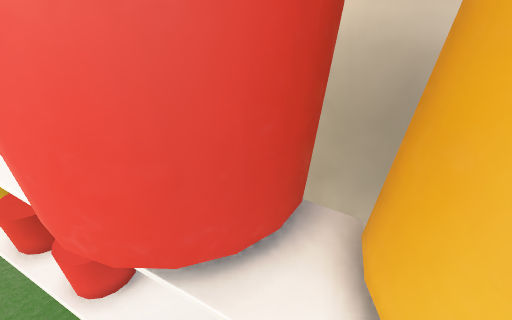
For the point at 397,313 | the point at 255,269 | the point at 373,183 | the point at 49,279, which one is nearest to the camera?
the point at 397,313

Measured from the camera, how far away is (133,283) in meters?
0.48

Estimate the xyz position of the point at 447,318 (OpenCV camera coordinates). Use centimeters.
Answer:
(10.1, 8.3, 12.7)

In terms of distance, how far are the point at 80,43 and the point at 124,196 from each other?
9.4cm

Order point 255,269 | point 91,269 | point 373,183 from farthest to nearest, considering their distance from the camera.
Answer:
point 373,183
point 91,269
point 255,269

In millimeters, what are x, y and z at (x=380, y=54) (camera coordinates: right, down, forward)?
(354, -300, 687)

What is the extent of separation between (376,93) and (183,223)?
0.74 meters

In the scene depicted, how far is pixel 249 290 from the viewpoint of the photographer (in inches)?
8.81

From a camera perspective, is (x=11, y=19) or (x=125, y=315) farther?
(x=125, y=315)

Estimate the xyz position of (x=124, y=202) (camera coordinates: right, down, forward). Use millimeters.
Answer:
(-91, 29, 166)

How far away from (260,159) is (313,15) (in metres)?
0.10

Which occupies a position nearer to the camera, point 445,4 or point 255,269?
point 255,269

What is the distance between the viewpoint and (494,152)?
0.10 meters

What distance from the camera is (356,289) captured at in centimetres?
23.0

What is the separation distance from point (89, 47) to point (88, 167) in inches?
2.87

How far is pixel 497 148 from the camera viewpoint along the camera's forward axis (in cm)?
10.3

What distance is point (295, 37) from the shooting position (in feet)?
0.49

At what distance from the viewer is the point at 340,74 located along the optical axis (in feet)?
2.48

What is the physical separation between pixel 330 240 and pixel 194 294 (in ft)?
0.51

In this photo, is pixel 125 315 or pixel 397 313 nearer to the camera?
pixel 397 313

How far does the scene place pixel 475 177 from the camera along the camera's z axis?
0.11 m

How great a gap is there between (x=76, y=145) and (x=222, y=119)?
3.42 inches

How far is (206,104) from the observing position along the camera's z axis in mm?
140
